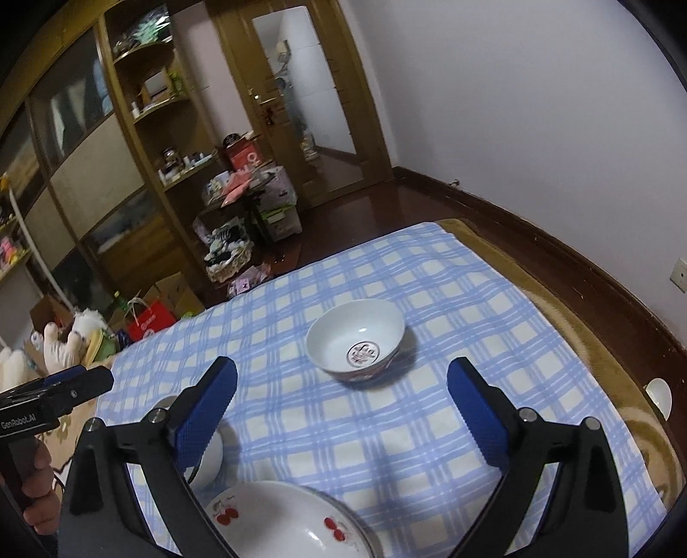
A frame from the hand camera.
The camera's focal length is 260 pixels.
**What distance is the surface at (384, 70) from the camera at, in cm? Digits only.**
138.7

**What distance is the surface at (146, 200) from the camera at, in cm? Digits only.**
114.8

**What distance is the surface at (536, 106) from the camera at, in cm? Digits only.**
61.5

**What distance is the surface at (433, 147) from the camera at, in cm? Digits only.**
143.7

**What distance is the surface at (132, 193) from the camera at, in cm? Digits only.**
102.0

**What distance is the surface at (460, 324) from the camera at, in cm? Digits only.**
31.2

